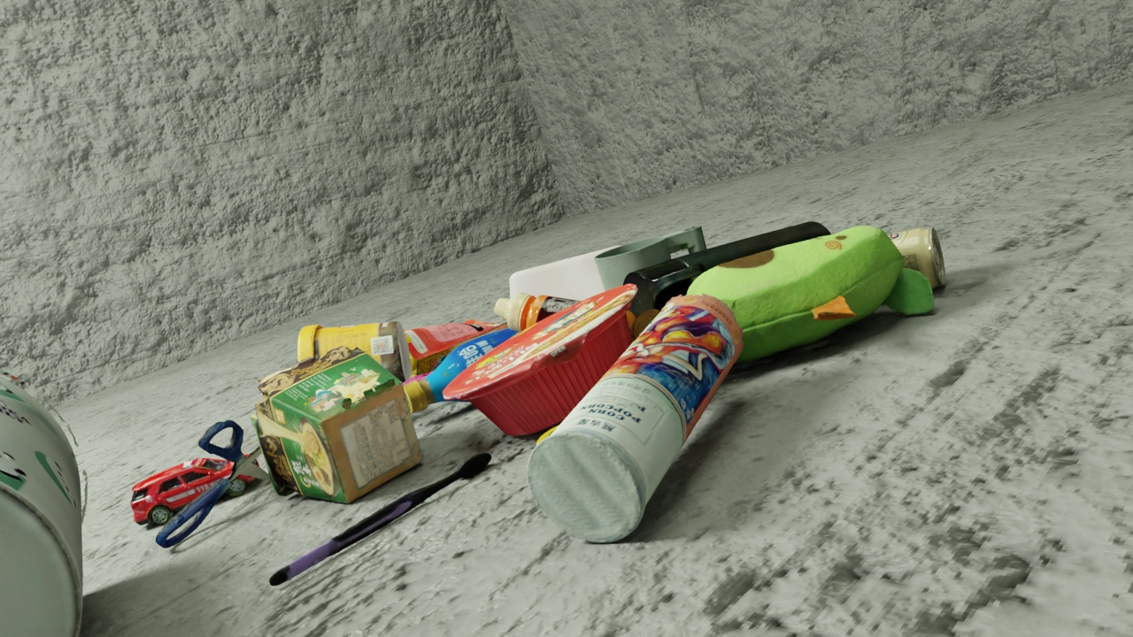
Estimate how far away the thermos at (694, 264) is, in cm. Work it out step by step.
Edges: (637, 293), (829, 231)
Physical size parallel to the image plane ≈ 21.3 cm
Apparent size = √((829 - 637)² + (293 - 231)²) = 202 px
Focal length ≈ 810 px
Distance = focal length × physical size / apparent size = 810 × 21.3 / 202 = 85.4 cm
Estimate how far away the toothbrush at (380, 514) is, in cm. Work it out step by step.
Edges: (270, 581), (490, 456)
Physical size parallel to the image plane ≈ 18.5 cm
Apparent size = √((490 - 270)² + (581 - 456)²) = 253 px
Distance = focal length × physical size / apparent size = 810 × 18.5 / 253 = 59.2 cm
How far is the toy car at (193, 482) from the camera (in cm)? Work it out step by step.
Edges: (135, 522), (255, 476)
Physical size parallel to the image plane ≈ 12.6 cm
Apparent size = √((255 - 135)² + (522 - 476)²) = 129 px
Distance = focal length × physical size / apparent size = 810 × 12.6 / 129 = 79.1 cm
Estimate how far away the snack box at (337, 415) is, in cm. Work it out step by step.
Edges: (262, 452), (409, 402)
Physical size parallel to the image plane ≈ 13.4 cm
Apparent size = √((409 - 262)² + (452 - 402)²) = 155 px
Distance = focal length × physical size / apparent size = 810 × 13.4 / 155 = 70.0 cm
